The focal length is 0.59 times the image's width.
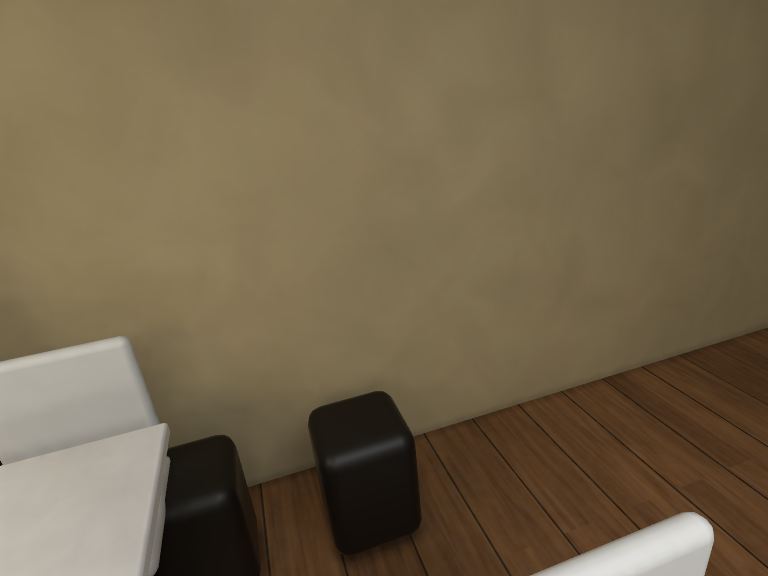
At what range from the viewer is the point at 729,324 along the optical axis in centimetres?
267.6

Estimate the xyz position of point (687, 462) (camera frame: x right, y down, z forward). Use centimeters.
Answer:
(126.5, 72.8, 193.5)

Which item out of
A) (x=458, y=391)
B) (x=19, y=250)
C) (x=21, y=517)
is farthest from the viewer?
(x=458, y=391)

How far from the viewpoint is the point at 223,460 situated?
5.034 ft

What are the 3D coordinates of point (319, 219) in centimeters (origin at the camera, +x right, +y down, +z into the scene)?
(-23.7, -25.2, 170.8)

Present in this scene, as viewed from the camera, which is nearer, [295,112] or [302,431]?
[295,112]

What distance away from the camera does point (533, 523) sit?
5.720 ft

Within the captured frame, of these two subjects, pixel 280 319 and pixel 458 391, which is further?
pixel 458 391

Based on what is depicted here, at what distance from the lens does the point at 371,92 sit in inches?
63.20

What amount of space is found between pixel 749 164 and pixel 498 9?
1.574 meters

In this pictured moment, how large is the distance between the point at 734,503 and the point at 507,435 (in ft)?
2.831

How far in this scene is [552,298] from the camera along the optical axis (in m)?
2.192

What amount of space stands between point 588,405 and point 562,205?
1019mm

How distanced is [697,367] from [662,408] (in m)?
0.464

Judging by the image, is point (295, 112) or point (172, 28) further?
point (295, 112)

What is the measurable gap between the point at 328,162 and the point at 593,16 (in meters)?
1.153

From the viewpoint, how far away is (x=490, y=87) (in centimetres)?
173.1

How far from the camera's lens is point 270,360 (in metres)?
1.852

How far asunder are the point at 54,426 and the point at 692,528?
159.3 centimetres

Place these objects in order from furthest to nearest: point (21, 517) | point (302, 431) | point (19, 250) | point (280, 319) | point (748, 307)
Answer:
point (748, 307)
point (302, 431)
point (280, 319)
point (19, 250)
point (21, 517)

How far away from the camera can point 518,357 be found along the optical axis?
2.259 m

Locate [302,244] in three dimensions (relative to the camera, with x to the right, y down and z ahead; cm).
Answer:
(-30.2, -16.1, 172.2)

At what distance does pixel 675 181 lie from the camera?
217.0 cm
